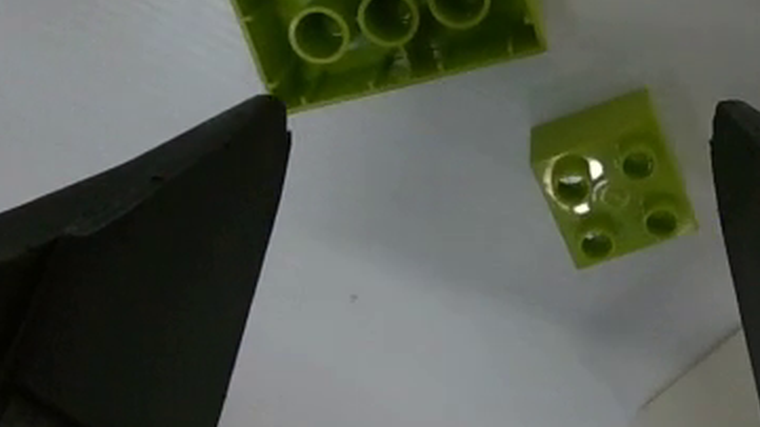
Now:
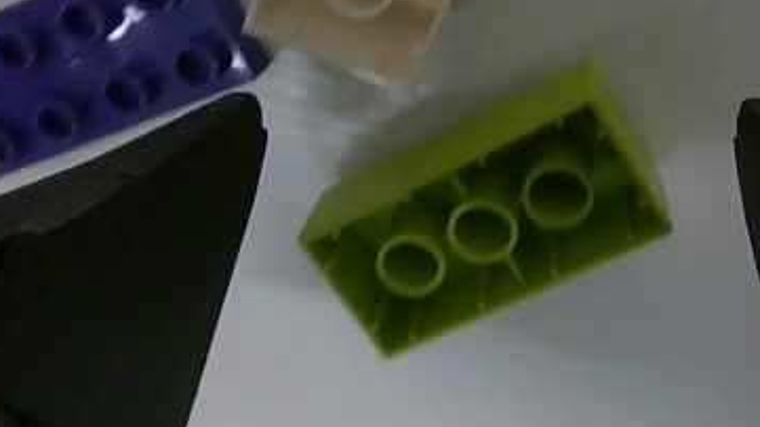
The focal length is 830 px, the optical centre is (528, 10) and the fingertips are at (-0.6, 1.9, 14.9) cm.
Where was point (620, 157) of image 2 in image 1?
out of view
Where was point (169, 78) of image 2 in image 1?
out of view
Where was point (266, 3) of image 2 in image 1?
out of view
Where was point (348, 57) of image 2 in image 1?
out of view
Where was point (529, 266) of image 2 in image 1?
[420, 58]
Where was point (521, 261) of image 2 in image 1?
[413, 55]
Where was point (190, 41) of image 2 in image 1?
out of view
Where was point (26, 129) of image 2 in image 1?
out of view
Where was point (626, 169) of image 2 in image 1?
out of view
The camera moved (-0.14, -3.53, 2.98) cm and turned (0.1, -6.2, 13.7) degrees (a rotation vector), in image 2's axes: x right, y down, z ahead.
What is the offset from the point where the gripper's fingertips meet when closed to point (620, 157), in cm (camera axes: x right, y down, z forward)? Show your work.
Same point in image 1: out of view, so can't triangulate
Estimated depth ≈ 16.0 cm
Right of the camera = (x - centre x) · depth / focal length = (620 - 528) · 16.0 / 830 = 1.8 cm
Down from the camera = (y - centre y) · depth / focal length = (157 - 10) · 16.0 / 830 = 2.8 cm
Offset = (right, down, depth) - fingertips = (1.8, 2.8, 16.0) - (-0.6, 1.9, 14.9) = (2.4, 0.9, 1.1) cm
Would the fingertips close on that exact spot? maybe
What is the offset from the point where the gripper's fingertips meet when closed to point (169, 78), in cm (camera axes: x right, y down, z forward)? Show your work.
Same point in image 1: out of view, so can't triangulate
Estimated depth ≈ 16.2 cm
Right of the camera = (x - centre x) · depth / focal length = (169 - 528) · 16.2 / 830 = -7.0 cm
Down from the camera = (y - centre y) · depth / focal length = (78 - 10) · 16.2 / 830 = 1.3 cm
Offset = (right, down, depth) - fingertips = (-7.0, 1.3, 16.2) - (-0.6, 1.9, 14.9) = (-6.4, -0.6, 1.3) cm
Would the fingertips close on that exact spot? no
